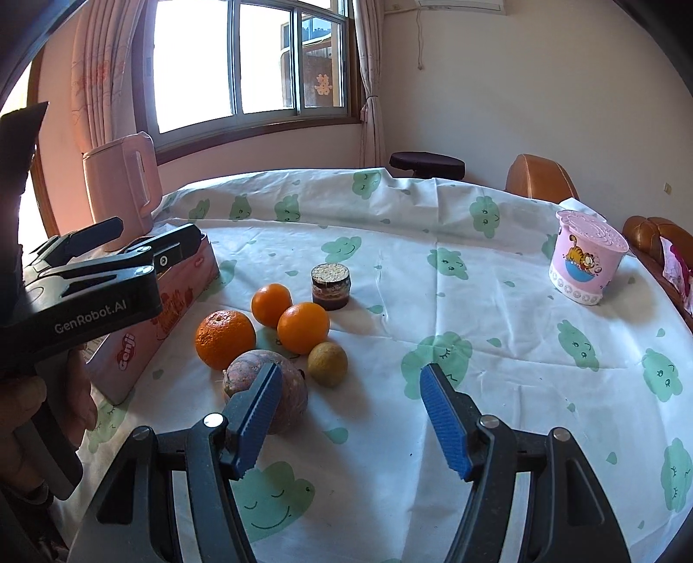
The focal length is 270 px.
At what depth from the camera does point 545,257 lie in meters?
0.290

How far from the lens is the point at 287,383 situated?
0.126 meters

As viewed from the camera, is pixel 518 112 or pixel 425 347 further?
pixel 518 112

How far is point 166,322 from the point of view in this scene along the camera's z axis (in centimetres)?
20.1

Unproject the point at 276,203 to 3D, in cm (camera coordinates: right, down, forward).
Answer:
(-11.2, -14.6, 38.0)

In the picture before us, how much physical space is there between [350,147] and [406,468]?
2288 millimetres

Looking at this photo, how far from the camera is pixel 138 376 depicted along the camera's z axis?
16.4 centimetres

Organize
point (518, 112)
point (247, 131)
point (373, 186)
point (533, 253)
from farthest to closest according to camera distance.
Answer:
point (518, 112) > point (247, 131) > point (373, 186) > point (533, 253)

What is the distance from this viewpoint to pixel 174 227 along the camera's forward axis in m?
0.396

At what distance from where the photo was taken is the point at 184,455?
5.9 cm

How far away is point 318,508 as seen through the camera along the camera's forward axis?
0.105m

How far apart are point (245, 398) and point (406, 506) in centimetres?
9.9

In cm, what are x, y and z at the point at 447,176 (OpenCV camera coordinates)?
(72.6, -90.0, 172.9)

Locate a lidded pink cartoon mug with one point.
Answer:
[584,264]

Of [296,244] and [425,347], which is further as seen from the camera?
[296,244]

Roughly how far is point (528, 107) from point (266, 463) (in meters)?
2.540

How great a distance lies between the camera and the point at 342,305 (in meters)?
0.229

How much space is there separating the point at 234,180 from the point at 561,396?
53.7 centimetres

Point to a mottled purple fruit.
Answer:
(285, 376)

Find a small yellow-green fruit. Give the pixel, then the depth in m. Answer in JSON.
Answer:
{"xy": [327, 363], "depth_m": 0.161}
